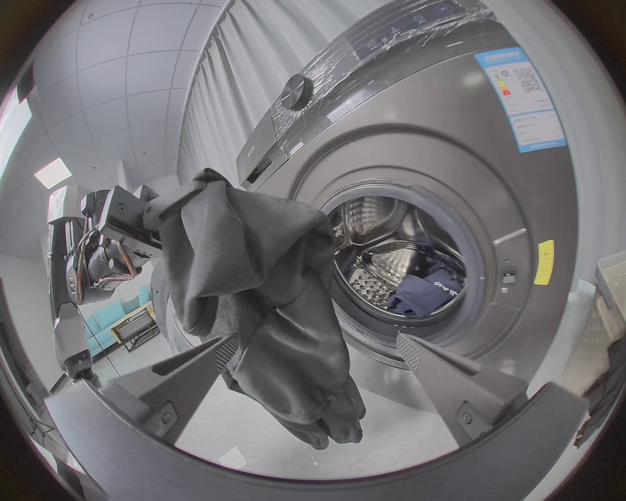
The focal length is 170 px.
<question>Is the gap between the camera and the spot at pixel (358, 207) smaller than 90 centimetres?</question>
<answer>yes</answer>
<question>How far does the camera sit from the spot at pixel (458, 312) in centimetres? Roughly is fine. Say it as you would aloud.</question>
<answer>twenty centimetres</answer>
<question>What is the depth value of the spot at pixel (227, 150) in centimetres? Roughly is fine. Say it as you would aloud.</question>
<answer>one hundred thirty-two centimetres</answer>
